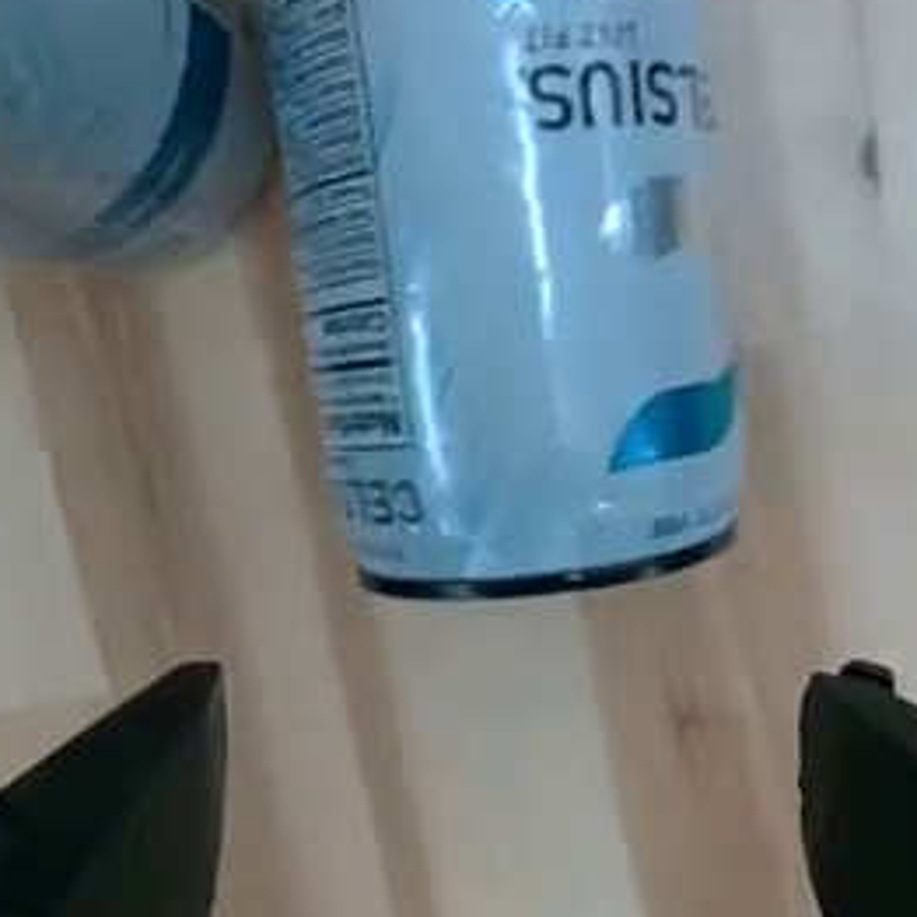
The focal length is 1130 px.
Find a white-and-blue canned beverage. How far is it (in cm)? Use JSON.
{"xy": [491, 85], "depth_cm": 12.5}
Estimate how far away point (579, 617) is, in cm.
19.2
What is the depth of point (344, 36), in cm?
13.1
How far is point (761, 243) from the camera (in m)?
0.177
